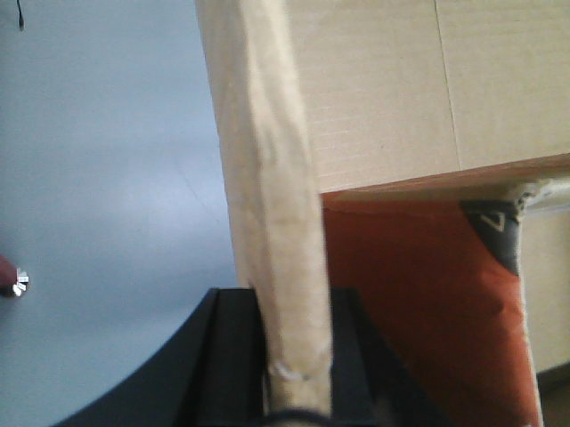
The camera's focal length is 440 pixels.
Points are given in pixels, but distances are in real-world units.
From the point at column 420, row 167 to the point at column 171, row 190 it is 35.0 inches.
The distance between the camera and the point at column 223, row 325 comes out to 3.9 inches.
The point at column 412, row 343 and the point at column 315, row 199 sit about 4.5 inches from each other.
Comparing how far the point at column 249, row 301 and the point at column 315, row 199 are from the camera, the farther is the point at column 249, row 301.
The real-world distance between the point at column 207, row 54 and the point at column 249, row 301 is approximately 3.6 inches.
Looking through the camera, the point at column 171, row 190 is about 43.3 inches away.
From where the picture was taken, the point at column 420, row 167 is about 11.2 inches away.
